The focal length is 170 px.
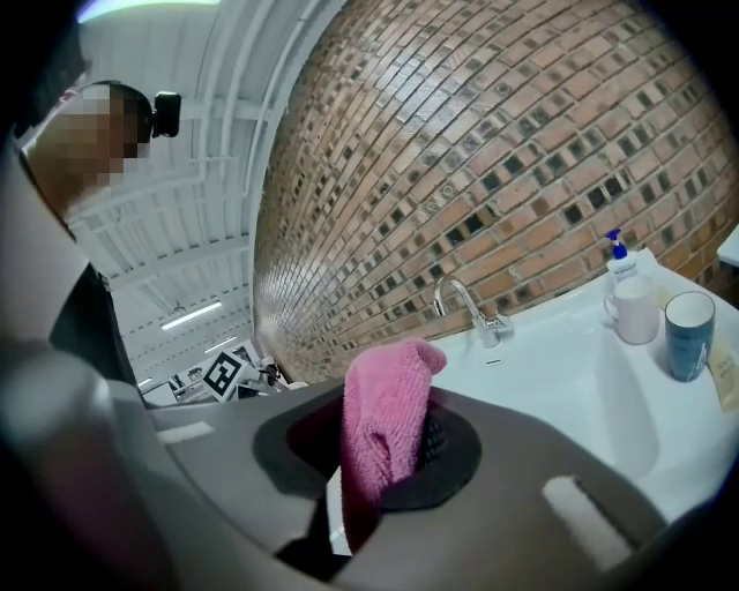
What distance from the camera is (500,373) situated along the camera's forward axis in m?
0.384

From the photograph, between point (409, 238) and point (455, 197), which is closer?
point (455, 197)

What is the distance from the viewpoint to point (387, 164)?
532 millimetres

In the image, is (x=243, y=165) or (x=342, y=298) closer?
(x=342, y=298)

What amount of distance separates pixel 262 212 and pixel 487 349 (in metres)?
1.893

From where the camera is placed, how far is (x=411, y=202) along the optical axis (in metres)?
0.535

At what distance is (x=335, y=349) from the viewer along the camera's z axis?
129.1cm

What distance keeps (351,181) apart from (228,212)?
2.024 metres

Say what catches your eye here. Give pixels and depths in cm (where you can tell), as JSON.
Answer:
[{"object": "faucet", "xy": [487, 331], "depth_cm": 43.6}, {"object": "cloth", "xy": [382, 421]}]

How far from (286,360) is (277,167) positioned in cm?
297.0

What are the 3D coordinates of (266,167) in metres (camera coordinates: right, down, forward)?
(-0.860, -1.017, 1.113)

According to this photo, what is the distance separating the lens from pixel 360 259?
77.9cm

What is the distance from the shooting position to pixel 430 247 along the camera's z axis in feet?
1.807

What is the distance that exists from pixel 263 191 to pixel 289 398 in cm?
176.1

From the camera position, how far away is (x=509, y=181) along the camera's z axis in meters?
0.331

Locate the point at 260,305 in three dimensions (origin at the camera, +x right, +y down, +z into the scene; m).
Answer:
(-1.968, 0.213, 2.777)

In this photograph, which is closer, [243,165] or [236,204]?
[243,165]

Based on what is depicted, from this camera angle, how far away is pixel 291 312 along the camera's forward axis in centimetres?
167.8
